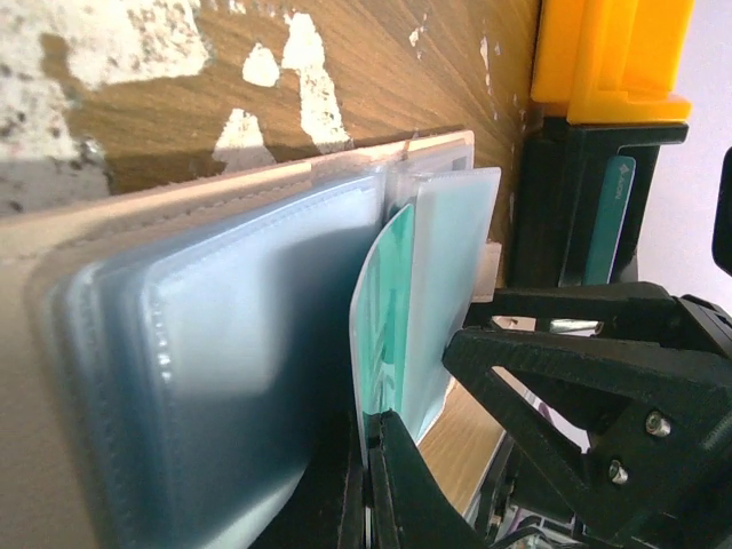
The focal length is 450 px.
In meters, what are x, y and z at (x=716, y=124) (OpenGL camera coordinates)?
(0.460, 0.203, -0.580)

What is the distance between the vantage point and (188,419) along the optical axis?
5.6 cm

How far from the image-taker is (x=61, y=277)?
4.5 cm

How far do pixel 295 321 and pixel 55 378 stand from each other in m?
0.035

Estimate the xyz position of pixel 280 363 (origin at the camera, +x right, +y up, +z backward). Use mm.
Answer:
(-13, -13, -72)

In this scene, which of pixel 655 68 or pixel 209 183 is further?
pixel 655 68

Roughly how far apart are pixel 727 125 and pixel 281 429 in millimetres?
731

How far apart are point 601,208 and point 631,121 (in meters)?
0.046

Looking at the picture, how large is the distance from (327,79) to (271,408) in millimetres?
58

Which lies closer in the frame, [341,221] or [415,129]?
[341,221]

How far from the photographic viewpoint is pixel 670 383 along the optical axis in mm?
122

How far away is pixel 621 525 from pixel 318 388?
0.114 meters

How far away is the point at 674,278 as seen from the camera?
2.025 ft

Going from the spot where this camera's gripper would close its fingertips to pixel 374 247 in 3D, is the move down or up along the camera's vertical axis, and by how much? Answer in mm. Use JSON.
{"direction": "up", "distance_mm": 40}

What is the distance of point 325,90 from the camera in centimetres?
8.1

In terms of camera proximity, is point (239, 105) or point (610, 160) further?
point (610, 160)

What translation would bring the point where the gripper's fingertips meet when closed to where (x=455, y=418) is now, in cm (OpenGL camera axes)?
(4.6, -3.6, -13.3)

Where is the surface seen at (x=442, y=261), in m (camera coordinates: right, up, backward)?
(0.022, 0.005, -0.130)

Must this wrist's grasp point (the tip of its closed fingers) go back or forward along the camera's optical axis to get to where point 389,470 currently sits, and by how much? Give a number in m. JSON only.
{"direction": "back", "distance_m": 0.028}

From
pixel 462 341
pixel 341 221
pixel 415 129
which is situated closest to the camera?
pixel 341 221

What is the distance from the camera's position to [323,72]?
3.13 inches

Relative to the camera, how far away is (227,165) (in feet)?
0.209

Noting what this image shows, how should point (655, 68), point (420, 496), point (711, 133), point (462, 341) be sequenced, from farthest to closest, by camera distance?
point (711, 133)
point (655, 68)
point (462, 341)
point (420, 496)

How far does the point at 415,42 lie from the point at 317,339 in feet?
0.259

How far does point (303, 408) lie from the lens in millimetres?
81

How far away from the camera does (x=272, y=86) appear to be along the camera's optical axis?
0.069 metres

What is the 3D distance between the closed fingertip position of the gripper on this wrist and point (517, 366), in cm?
6.8
